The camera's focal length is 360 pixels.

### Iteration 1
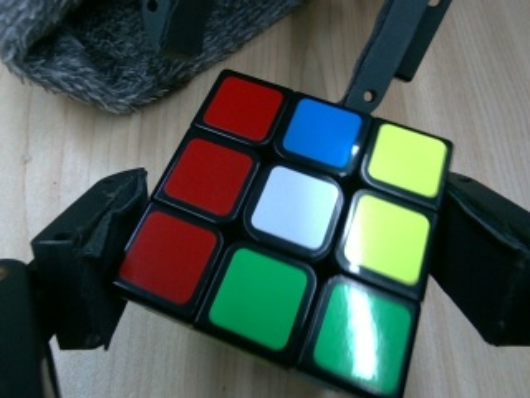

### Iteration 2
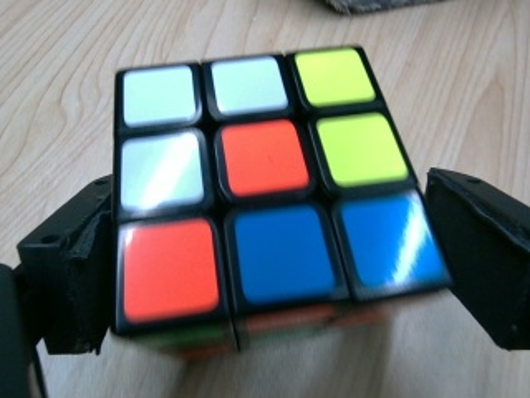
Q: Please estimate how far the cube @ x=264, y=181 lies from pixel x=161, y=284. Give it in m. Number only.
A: 0.027
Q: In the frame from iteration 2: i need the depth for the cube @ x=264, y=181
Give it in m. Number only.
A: 0.071
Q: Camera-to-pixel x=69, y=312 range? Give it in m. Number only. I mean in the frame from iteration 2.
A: 0.063
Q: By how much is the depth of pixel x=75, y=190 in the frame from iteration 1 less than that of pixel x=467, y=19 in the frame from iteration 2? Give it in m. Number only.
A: 0.047
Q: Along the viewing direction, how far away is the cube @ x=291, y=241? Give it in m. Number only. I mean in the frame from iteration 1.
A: 0.063
